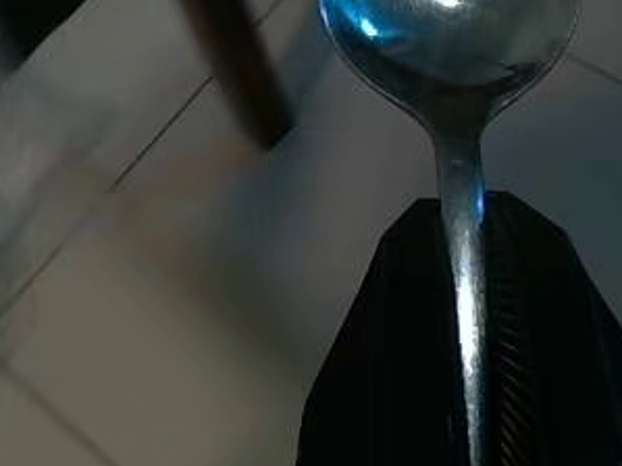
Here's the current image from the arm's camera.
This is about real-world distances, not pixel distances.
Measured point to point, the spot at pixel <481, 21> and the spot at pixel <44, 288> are 78 cm apart.
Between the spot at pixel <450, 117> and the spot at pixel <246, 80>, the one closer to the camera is the spot at pixel <450, 117>.
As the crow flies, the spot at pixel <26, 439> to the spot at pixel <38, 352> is 8 cm.
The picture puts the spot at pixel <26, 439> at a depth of 81 cm.
